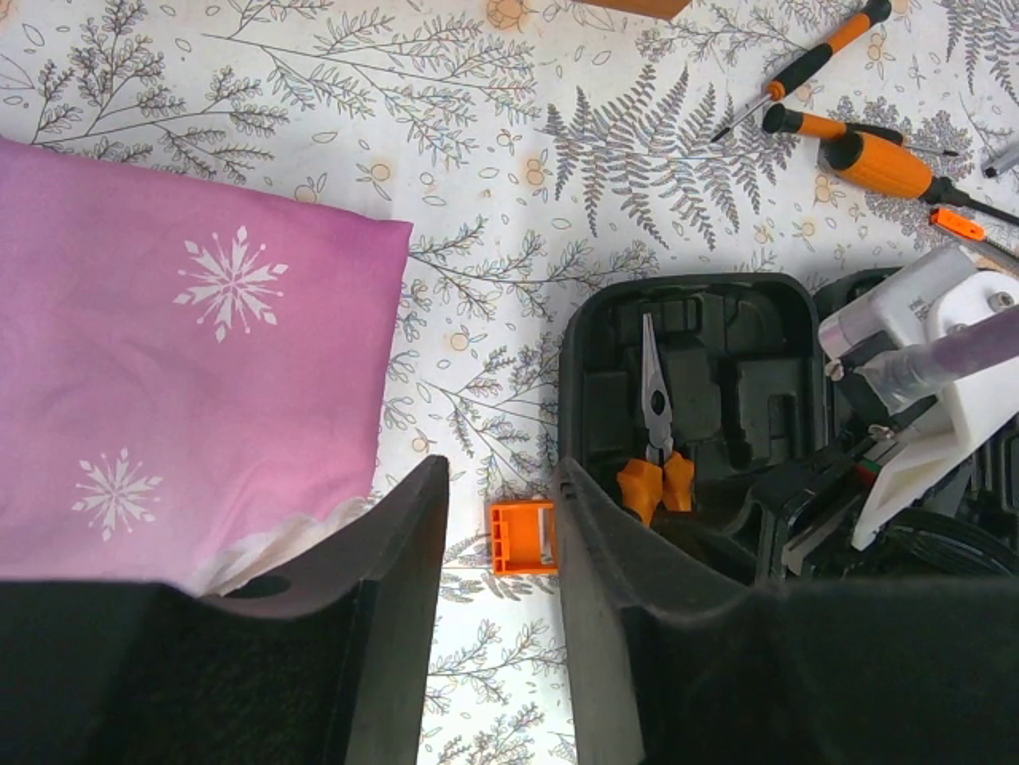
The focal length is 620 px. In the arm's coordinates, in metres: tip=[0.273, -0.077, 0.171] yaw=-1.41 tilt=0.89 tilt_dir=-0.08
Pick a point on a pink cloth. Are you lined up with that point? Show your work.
Pink cloth: at (191, 335)
Spot straight below the gripper: (409, 422)
Offset right in the picture ~ -0.090 m
Offset up in the picture ~ 0.039 m
Picture right, in the arm's axes = (cos(yaw), sin(yaw)) = (cos(-1.41), sin(-1.41)) = (0.160, -0.987)
Picture up, in the arm's axes = (-sin(yaw), cos(yaw)) = (0.987, 0.160)
Move = offset right * picture right + offset up * picture up = -0.090 * (0.160, -0.987) + 0.039 * (0.987, 0.160) = (0.024, 0.095) m
Goal = tip + move = (0.273, -0.077) + (0.024, 0.095) = (0.297, 0.018) m
Length of the move = sqrt(0.024**2 + 0.095**2) = 0.098 m
Lined up (within 0.02 m)? 0.098 >= 0.02, so no
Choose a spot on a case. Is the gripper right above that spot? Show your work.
Case: at (749, 367)
Spot straight below the gripper: (409, 422)
Offset right in the picture ~ 0.174 m
Offset up in the picture ~ 0.028 m
Picture right, in the arm's axes = (cos(yaw), sin(yaw)) = (cos(-1.41), sin(-1.41)) = (0.160, -0.987)
Picture up, in the arm's axes = (-sin(yaw), cos(yaw)) = (0.987, 0.160)
Move = offset right * picture right + offset up * picture up = 0.174 * (0.160, -0.987) + 0.028 * (0.987, 0.160) = (0.055, -0.167) m
Goal = tip + move = (0.273, -0.077) + (0.055, -0.167) = (0.328, -0.244) m
Length of the move = sqrt(0.055**2 + (-0.167)**2) = 0.176 m
Lined up (within 0.02 m)? 0.176 >= 0.02, so no
